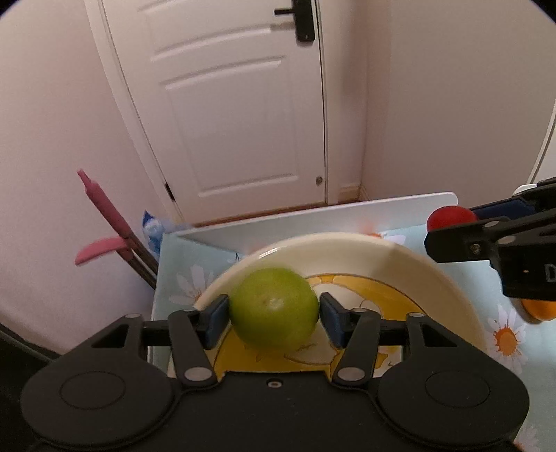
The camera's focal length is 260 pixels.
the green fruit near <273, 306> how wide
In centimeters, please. Around 4.6 cm.
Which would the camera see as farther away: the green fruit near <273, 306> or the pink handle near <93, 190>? The pink handle.
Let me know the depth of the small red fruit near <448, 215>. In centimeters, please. Around 12.0 cm.
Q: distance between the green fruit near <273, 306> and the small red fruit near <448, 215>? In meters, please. Around 0.107 m.
